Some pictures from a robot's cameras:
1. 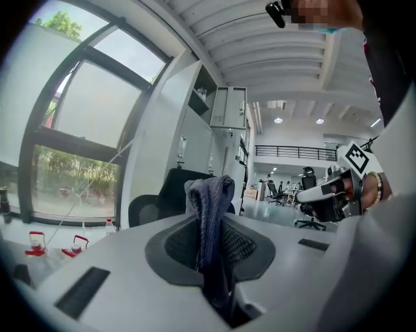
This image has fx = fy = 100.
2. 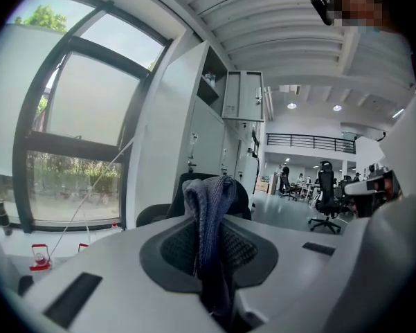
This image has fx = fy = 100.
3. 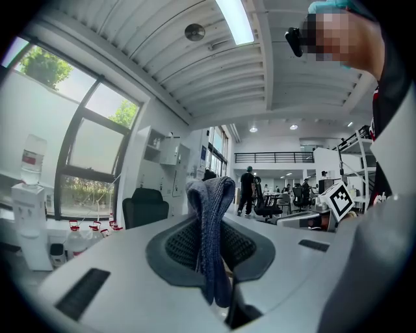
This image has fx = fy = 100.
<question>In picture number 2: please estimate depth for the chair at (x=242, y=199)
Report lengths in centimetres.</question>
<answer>roughly 46.3 cm</answer>
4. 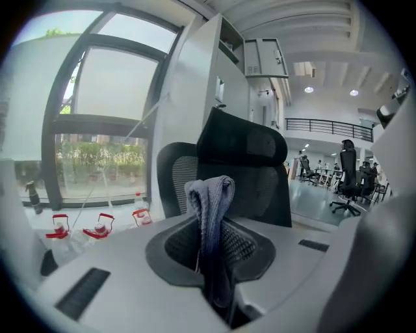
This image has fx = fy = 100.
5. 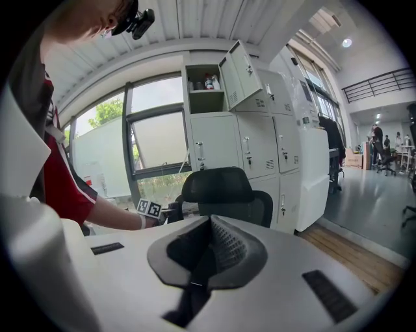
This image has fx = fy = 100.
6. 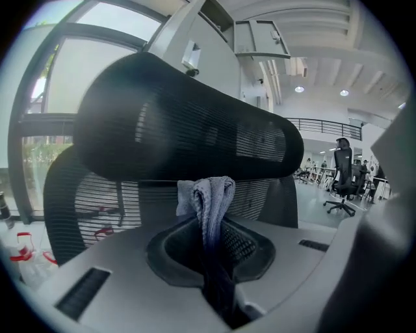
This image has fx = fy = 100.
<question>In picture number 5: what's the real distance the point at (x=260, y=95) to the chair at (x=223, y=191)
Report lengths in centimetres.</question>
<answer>roughly 73.4 cm</answer>
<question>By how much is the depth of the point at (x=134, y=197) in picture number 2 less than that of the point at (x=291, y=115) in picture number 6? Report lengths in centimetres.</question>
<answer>399.7 cm</answer>
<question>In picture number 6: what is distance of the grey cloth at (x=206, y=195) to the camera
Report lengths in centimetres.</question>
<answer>roughly 8.7 cm</answer>
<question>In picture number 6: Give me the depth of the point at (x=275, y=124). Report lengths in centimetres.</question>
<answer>roughly 19.4 cm</answer>
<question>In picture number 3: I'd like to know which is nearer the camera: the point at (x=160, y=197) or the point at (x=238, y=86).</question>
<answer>the point at (x=160, y=197)</answer>
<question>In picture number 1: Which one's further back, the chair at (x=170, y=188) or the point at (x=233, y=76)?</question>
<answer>the point at (x=233, y=76)</answer>
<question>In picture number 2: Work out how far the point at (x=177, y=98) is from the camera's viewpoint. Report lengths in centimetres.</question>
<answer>roughly 44.5 cm</answer>
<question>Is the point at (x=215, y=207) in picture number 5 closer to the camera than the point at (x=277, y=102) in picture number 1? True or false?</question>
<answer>true</answer>
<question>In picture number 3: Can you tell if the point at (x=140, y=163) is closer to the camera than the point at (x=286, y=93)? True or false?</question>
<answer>true</answer>
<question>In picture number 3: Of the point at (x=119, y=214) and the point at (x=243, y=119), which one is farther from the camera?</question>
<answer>the point at (x=243, y=119)</answer>
